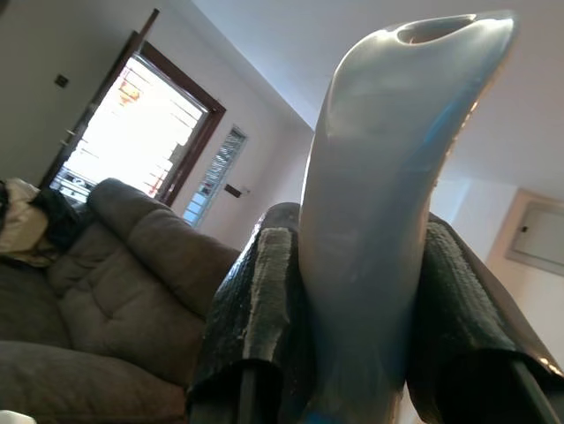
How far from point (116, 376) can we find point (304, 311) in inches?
39.46

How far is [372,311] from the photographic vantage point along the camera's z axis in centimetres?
6.1

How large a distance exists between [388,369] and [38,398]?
0.984m

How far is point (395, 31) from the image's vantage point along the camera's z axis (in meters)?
0.065

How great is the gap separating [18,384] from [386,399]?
3.275 feet

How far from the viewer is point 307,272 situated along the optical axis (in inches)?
2.48

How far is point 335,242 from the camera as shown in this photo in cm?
6.0

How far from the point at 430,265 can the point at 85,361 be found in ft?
3.368

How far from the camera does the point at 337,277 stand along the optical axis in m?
0.060

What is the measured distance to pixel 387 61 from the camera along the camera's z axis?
63 millimetres

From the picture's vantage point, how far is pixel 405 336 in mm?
63

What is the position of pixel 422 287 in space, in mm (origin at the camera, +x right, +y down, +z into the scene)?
(24, 13, 61)

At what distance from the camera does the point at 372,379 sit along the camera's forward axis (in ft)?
0.211

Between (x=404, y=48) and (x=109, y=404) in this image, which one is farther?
(x=109, y=404)

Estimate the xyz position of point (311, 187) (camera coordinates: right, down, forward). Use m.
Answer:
(0.005, -0.004, 0.062)

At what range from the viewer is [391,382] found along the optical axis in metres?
0.065

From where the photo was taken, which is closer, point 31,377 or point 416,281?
point 416,281

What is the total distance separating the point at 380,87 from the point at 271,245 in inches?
1.35

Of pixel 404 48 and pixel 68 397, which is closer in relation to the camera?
pixel 404 48

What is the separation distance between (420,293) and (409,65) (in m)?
0.040

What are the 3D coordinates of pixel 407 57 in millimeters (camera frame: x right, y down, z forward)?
(22, -27, 62)
